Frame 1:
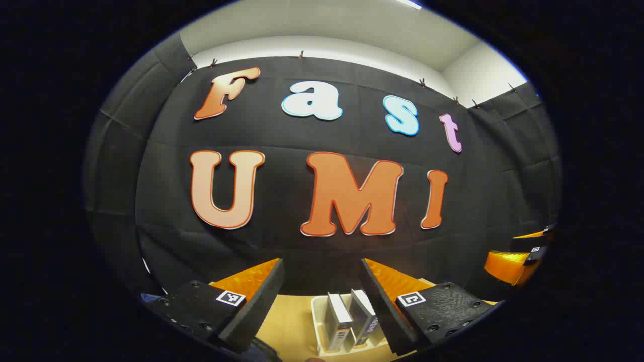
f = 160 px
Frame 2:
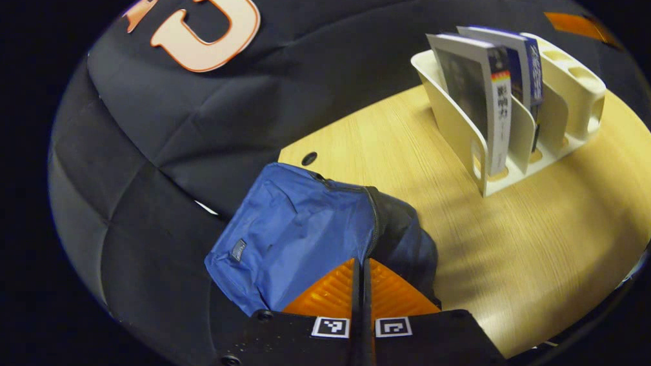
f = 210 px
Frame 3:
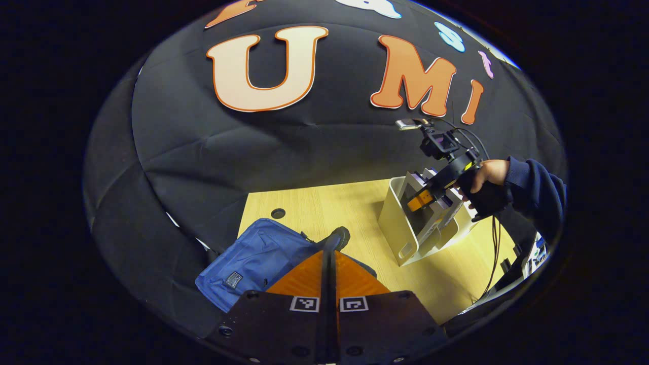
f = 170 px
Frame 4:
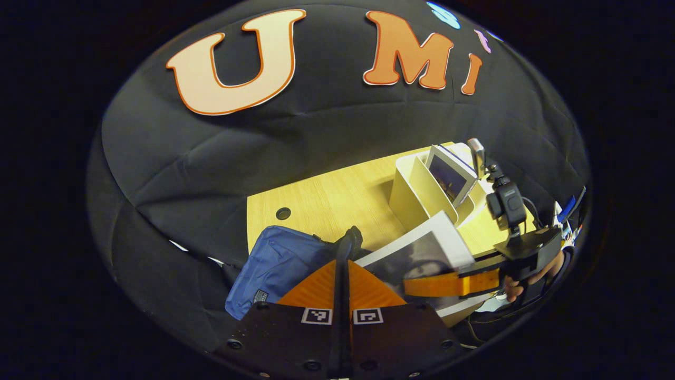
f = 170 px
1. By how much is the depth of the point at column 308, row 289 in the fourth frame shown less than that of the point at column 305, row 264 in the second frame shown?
7.9 inches.
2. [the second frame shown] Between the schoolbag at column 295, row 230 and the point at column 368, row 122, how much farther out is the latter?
8.8 inches.
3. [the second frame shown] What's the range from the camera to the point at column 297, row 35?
14.8 inches.
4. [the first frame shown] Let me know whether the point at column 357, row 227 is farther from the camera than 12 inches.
Yes.
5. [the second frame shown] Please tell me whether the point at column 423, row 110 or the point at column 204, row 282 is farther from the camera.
The point at column 204, row 282.
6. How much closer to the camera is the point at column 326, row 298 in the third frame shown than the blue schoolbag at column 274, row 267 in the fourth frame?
10.9 inches.
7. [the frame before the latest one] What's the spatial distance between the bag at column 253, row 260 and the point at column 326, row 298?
13.4 inches.
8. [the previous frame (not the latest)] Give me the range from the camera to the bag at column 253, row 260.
13.1 inches.
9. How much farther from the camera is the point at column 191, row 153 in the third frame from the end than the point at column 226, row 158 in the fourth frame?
7.2 inches.
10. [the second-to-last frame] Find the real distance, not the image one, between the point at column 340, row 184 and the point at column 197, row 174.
23.9 inches.
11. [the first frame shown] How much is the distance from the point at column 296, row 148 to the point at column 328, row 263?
19.2 inches.
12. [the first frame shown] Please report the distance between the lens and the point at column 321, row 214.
20.2 inches.
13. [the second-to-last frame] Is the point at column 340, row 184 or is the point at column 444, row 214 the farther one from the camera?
The point at column 340, row 184.
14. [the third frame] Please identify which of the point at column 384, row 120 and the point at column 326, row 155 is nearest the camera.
The point at column 384, row 120.
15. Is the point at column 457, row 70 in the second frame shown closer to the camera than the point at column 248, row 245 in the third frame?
Yes.
